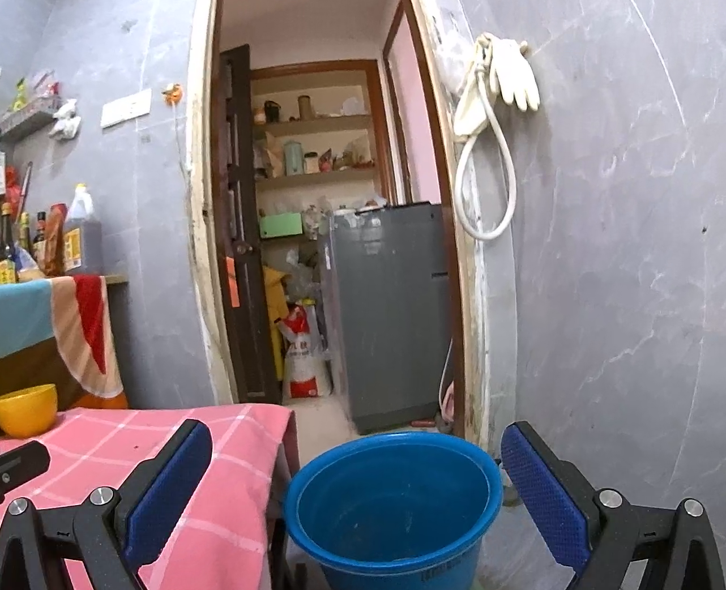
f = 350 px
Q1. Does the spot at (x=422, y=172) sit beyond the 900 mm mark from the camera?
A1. Yes

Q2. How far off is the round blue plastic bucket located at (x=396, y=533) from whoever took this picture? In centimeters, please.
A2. About 50.3 cm

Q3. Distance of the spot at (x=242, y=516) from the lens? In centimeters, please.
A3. About 23.7 cm

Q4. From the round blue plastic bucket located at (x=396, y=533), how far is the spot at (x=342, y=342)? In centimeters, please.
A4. About 83.4 cm

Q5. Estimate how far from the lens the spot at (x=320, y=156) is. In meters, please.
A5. About 2.117 m

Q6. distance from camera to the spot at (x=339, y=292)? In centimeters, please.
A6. About 124.6 cm

